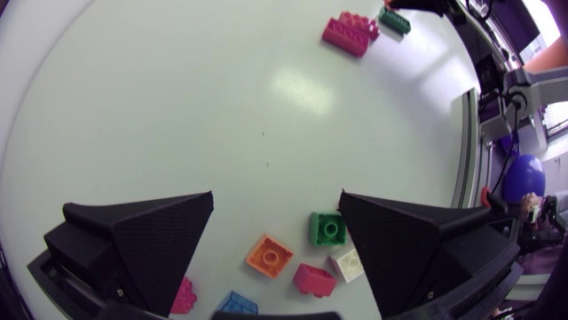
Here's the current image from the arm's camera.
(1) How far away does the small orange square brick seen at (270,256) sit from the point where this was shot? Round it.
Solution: It's roughly 16 cm from the lens.
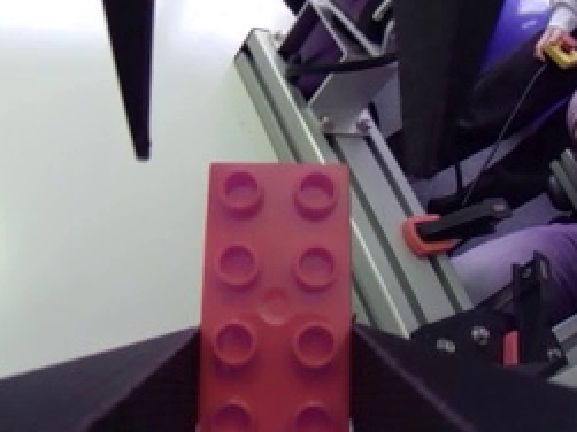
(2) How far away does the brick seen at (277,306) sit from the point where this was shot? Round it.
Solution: It's roughly 11 cm from the lens.
